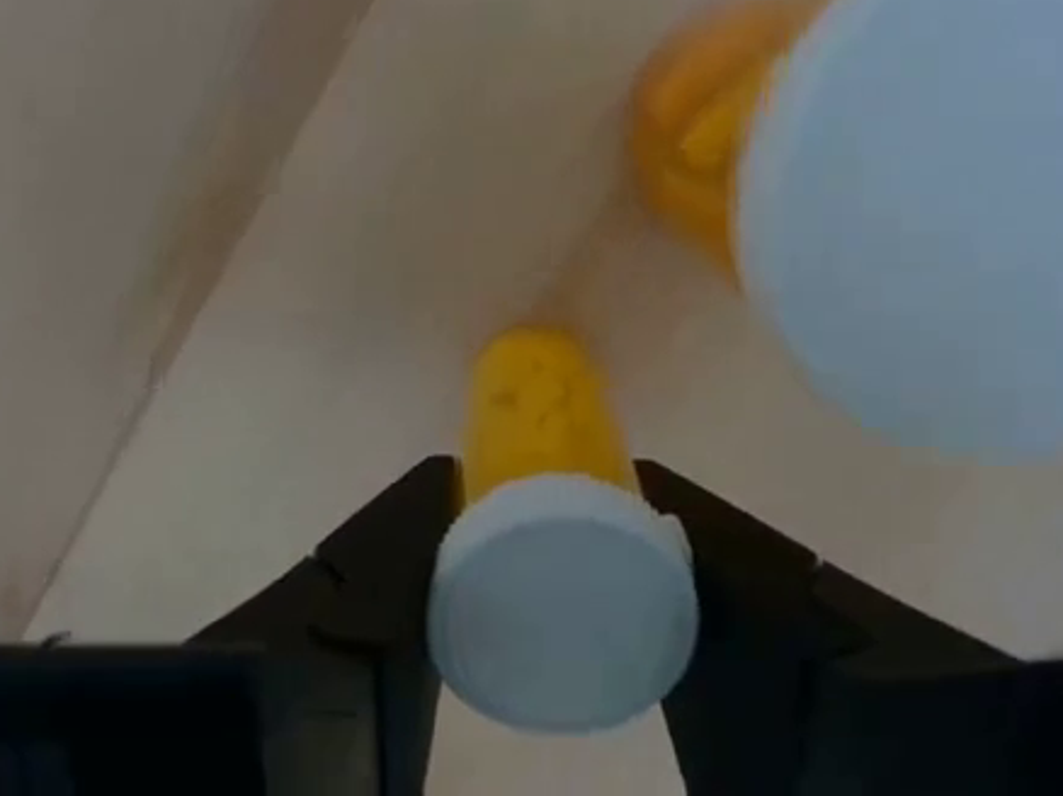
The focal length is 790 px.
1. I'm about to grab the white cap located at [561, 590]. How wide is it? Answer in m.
~0.024 m
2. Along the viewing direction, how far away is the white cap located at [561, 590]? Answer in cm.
~7.1 cm
